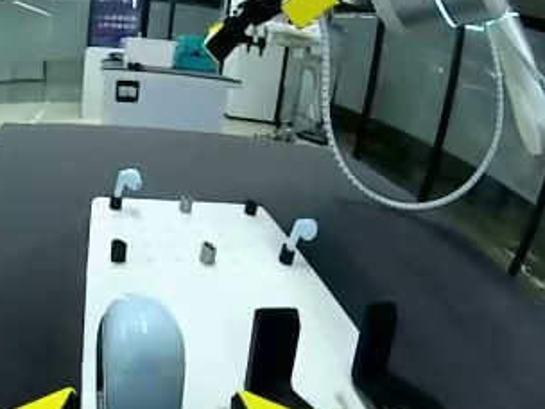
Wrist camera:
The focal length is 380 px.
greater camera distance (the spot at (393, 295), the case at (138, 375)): spot at (393, 295)
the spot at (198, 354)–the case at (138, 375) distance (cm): 9.0
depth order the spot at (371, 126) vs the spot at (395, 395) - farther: spot at (371, 126)
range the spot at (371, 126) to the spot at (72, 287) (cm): 371.0
